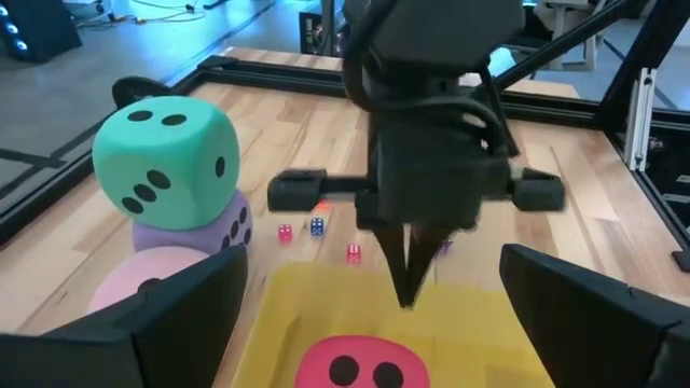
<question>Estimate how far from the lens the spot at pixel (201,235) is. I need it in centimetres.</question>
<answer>About 28.4 centimetres.</answer>
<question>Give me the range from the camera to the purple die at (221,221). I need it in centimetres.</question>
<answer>29.6 centimetres from the camera.</answer>
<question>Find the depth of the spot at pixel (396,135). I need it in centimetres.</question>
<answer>Close to 17.9 centimetres.</answer>
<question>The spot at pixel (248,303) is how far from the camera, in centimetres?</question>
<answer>About 32.7 centimetres.</answer>
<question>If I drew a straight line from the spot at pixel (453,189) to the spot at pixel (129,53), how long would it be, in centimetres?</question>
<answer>Roughly 371.6 centimetres.</answer>
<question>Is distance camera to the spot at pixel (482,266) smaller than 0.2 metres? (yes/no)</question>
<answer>No.</answer>
